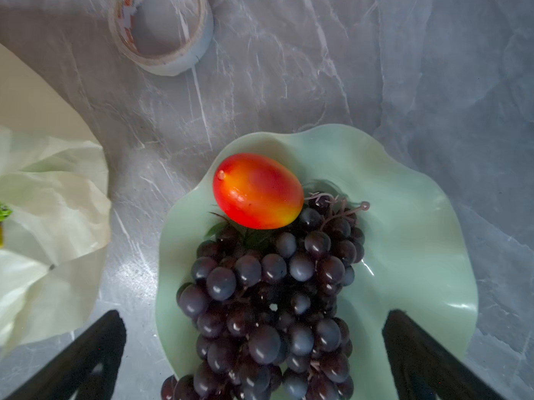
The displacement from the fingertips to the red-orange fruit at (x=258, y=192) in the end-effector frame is 0.1 inches right, 0.3 inches up and 3.0 inches forward.
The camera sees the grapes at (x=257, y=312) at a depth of 7.1 inches.
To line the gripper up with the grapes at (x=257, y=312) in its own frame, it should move 0.1 inches right and 2.9 inches down.
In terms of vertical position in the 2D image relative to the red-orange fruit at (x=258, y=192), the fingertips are further down.
